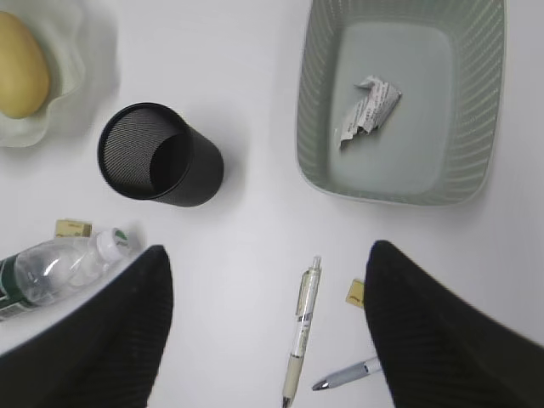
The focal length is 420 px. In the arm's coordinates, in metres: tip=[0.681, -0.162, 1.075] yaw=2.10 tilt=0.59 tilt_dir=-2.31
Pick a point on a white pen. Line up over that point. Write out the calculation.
White pen: pixel (310, 278)
Spot straight below the gripper: (322, 251)
Error right in the image ~ -0.011 m
Error up in the image ~ -0.025 m
Image right, in the arm's axes = (cos(yaw), sin(yaw)) = (cos(2.10), sin(2.10)) = (-0.505, 0.863)
Image up, in the arm's axes = (-sin(yaw), cos(yaw)) = (-0.863, -0.505)
Move = error right * image right + error up * image up = -0.011 * (-0.505, 0.863) + (-0.025) * (-0.863, -0.505) = (0.027, 0.003) m
Goal = tip + move = (0.681, -0.162) + (0.027, 0.003) = (0.708, -0.159) m
Length of the move = sqrt(0.027**2 + 0.003**2) = 0.027 m
Lined up before the move (within 0.02 m)? 0.027 >= 0.02, so no
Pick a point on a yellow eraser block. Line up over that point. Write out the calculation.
Yellow eraser block: pixel (66, 227)
Spot straight below the gripper: (322, 251)
Error right in the image ~ -0.263 m
Error up in the image ~ 0.028 m
Image right, in the arm's axes = (cos(yaw), sin(yaw)) = (cos(2.10), sin(2.10)) = (-0.505, 0.863)
Image up, in the arm's axes = (-sin(yaw), cos(yaw)) = (-0.863, -0.505)
Move = error right * image right + error up * image up = -0.263 * (-0.505, 0.863) + 0.028 * (-0.863, -0.505) = (0.109, -0.241) m
Goal = tip + move = (0.681, -0.162) + (0.109, -0.241) = (0.790, -0.403) m
Length of the move = sqrt(0.109**2 + (-0.241)**2) = 0.265 m
Lined up before the move (within 0.02 m)? 0.265 >= 0.02, so no
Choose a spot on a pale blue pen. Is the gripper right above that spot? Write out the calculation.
Pale blue pen: pixel (363, 369)
Spot straight below the gripper: (322, 251)
Error right in the image ~ 0.034 m
Error up in the image ~ -0.106 m
Image right, in the arm's axes = (cos(yaw), sin(yaw)) = (cos(2.10), sin(2.10)) = (-0.505, 0.863)
Image up, in the arm's axes = (-sin(yaw), cos(yaw)) = (-0.863, -0.505)
Move = error right * image right + error up * image up = 0.034 * (-0.505, 0.863) + (-0.106) * (-0.863, -0.505) = (0.074, 0.083) m
Goal = tip + move = (0.681, -0.162) + (0.074, 0.083) = (0.755, -0.079) m
Length of the move = sqrt(0.074**2 + 0.083**2) = 0.111 m
Lined up (within 0.02 m)? 0.111 >= 0.02, so no
